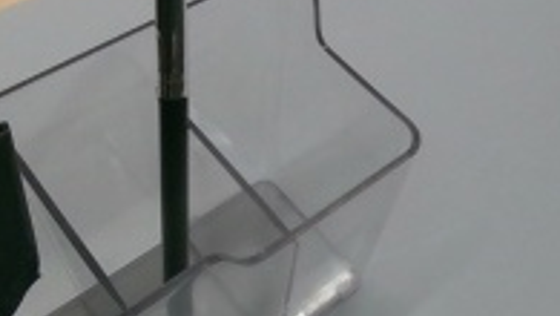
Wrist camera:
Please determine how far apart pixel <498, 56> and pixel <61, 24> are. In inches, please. Around 8.1 inches, point to point.
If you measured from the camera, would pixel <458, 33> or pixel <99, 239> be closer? Pixel <99, 239>.
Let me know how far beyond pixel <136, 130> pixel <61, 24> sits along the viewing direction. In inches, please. Something like 4.4 inches.
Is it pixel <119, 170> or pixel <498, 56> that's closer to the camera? Pixel <119, 170>, by the look of it.
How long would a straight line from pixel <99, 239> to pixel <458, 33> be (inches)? roughly 7.7 inches
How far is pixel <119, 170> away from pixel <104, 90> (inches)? ~1.8 inches
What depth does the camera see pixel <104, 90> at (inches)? 6.4 inches or so.
